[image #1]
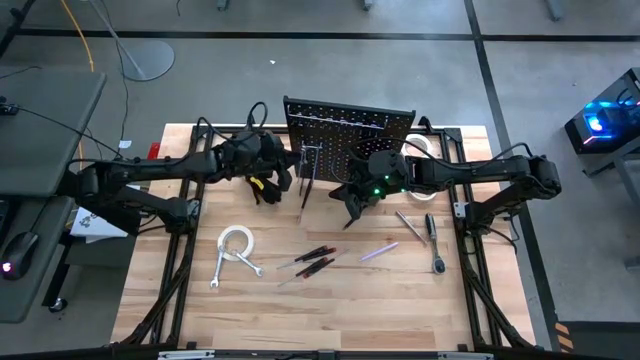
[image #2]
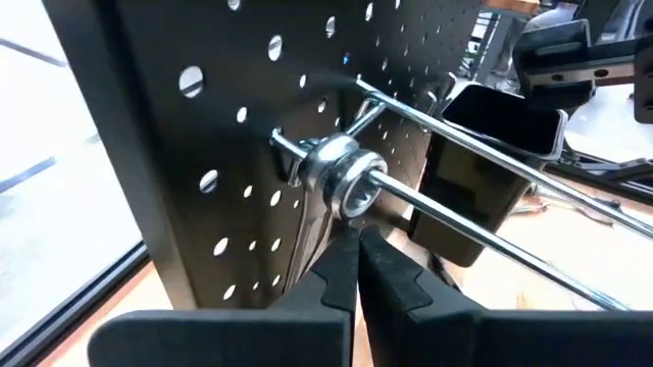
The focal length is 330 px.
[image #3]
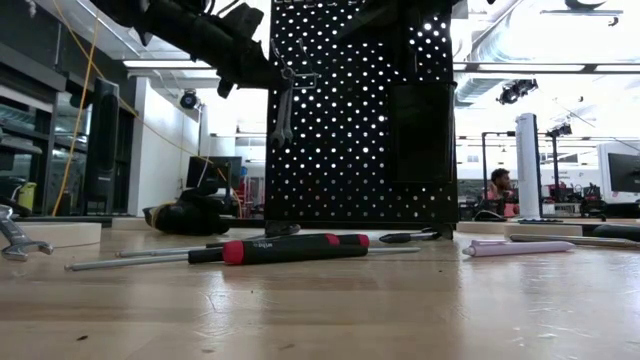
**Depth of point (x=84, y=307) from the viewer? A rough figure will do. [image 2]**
roughly 31 cm

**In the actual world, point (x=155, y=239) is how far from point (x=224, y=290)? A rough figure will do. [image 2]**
roughly 3 cm

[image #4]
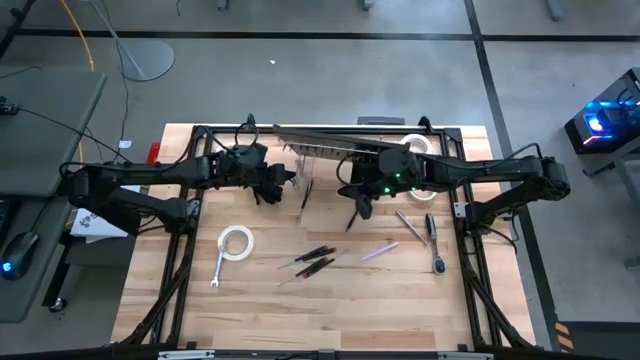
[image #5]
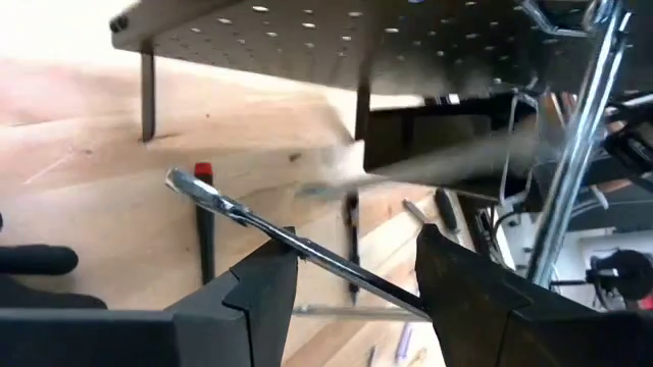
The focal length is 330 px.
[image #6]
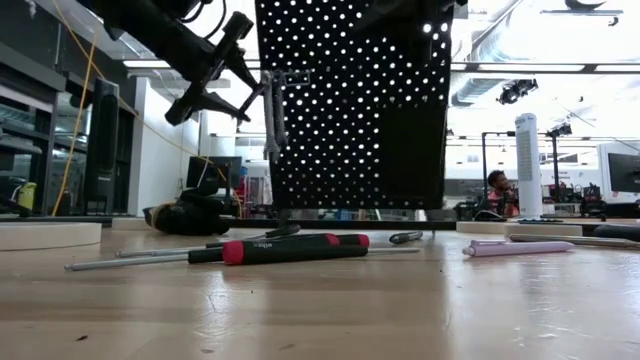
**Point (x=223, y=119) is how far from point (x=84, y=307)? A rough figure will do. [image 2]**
roughly 33 cm

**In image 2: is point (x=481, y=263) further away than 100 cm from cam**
nope

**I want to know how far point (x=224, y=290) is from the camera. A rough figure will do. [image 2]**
roughly 11 cm

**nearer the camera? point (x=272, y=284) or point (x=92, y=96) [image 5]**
point (x=272, y=284)

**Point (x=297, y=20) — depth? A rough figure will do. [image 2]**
roughly 9 cm

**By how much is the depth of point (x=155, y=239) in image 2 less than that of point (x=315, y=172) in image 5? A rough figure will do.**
28 cm

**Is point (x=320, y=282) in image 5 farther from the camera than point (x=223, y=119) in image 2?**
yep

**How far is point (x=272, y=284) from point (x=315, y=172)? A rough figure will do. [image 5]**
roughly 30 cm

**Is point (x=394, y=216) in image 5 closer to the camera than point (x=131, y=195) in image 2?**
nope

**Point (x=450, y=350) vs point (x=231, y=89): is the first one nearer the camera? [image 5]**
yep

